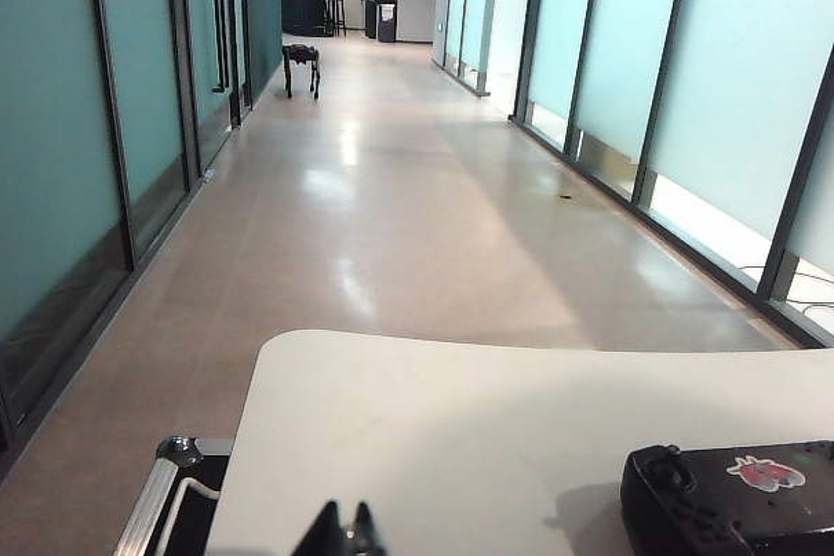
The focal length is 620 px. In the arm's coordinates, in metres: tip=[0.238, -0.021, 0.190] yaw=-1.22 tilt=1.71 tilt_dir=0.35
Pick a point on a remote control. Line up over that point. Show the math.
Remote control: at (731, 511)
Going straight down, the gripper lands: below the picture
Offset right in the picture ≈ 0.210 m
Offset up in the picture ≈ 0.233 m
Picture right, in the arm's axes = (cos(yaw), sin(yaw)) = (cos(-1.22), sin(-1.22)) = (0.344, -0.939)
Picture up, in the arm's axes = (-sin(yaw), cos(yaw)) = (0.939, 0.344)
Move = offset right · picture right + offset up · picture up = 0.210 · (0.344, -0.939) + 0.233 · (0.939, 0.344) = (0.291, -0.117) m
New position = tip + move = (0.238, -0.021) + (0.291, -0.117) = (0.529, -0.138) m
Distance to move = √(0.291² + (-0.117)²) = 0.314 m
Lined up to begin with (within 0.02 m)? 0.314 ≥ 0.02, so no
